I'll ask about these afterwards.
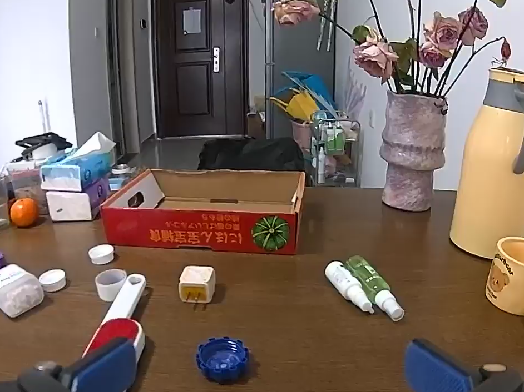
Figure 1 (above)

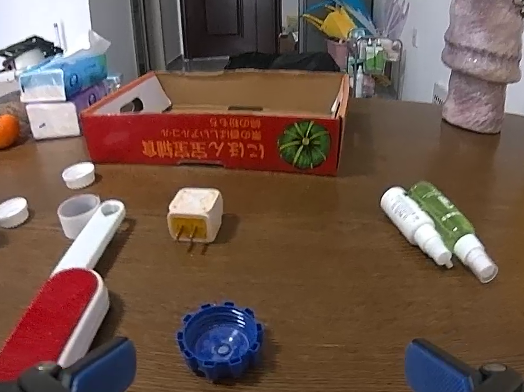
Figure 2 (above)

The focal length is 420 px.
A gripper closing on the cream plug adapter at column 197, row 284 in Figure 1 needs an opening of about 0.049 m.
